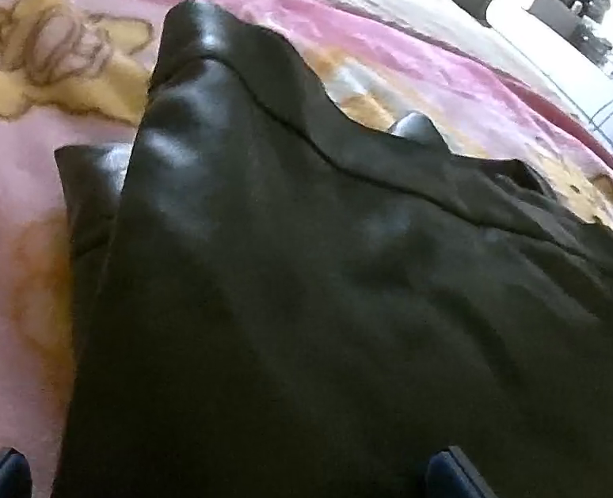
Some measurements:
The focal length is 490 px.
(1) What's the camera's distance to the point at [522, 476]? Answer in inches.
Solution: 5.3 inches
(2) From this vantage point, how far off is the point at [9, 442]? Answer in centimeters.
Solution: 10.9 centimeters
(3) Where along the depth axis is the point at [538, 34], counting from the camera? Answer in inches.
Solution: 71.4 inches
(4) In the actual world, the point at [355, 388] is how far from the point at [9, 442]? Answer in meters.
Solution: 0.099 meters
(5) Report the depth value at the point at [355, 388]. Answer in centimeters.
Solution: 12.8 centimeters
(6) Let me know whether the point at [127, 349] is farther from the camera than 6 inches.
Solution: no
